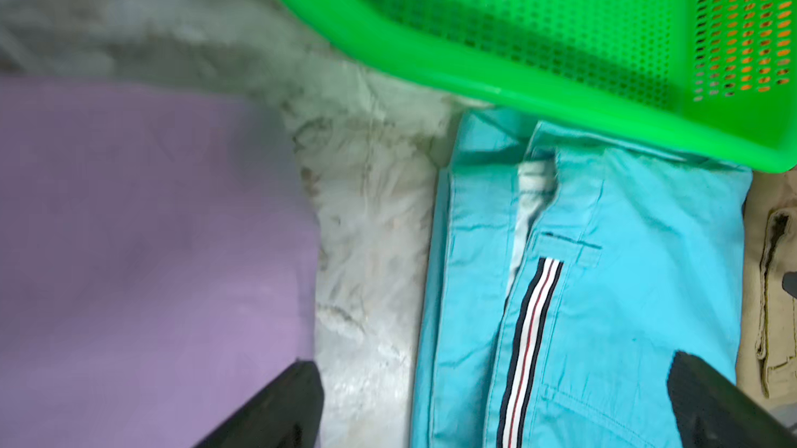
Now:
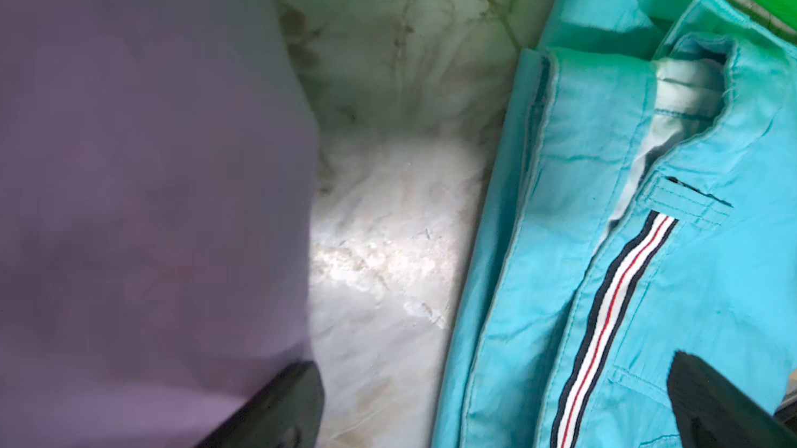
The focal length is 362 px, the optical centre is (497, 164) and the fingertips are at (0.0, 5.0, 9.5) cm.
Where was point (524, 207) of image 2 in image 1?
[447, 262]
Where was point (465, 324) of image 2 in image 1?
[423, 357]
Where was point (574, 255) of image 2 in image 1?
[490, 293]
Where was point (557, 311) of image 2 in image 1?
[490, 340]
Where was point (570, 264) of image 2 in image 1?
[489, 300]
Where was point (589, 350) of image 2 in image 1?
[517, 369]
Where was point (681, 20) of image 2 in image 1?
[532, 139]
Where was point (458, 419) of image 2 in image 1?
[426, 439]
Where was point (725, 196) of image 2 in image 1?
[593, 241]
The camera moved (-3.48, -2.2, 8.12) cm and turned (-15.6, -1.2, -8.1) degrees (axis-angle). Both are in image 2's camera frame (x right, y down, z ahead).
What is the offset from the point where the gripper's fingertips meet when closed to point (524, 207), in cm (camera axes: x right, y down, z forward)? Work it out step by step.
Match in image 1: (447, 262)
Lens distortion: small
Without the rotation = (447, 262) rotated by (15.6, 1.2, 8.1) degrees = (450, 154)
Disparity in x = 450 - 524 = -74 px
Pixels from centre = 450 - 497 = -47 px
Depth = (focal length * move right - pixels from centre * move ahead) / disparity = (362 * (-3.48) - (-47) * 8.12) / (-74) = (-1259.76 - (-381.64)) / (-74) = -878.12 / (-74) = 11.9 cm
Right of the camera = (x - centre x) * depth / focal length = (524 - 497) * 11.9 / 362 = 0.9 cm
Down from the camera = (y - centre y) * depth / focal length = (207 - 164) * 11.9 / 362 = 1.4 cm
From the fingertips = (right, down, depth) - fingertips = (0.9, 1.4, 11.9) - (0.0, 5.0, 9.5) = (0.9, -3.6, 2.4) cm
Between the fingers? no
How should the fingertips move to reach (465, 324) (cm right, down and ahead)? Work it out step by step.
Match in image 1: (423, 357)
Lens distortion: small
Without the rotation = (423, 357) rotated by (15.6, 1.2, 8.1) degrees = (420, 234)
Disparity in y = 234 - 324 = -90 px
Pixels from centre = 234 - 164 = 70 px
Depth = (focal length * move down - pixels from centre * move ahead) / disparity = (362 * (-2.2) - 70 * 8.12) / (-90) = (-796.4 - 568.4) / (-90) = -1364.8 / (-90) = 15.2 cm
Right of the camera: about -1.3 cm
Down from the camera: about 6.2 cm
From the fingertips = (right, down, depth) - fingertips = (-1.3, 6.2, 15.2) - (0.0, 5.0, 9.5) = (-1.3, 1.2, 5.7) cm
Between the fingers? no
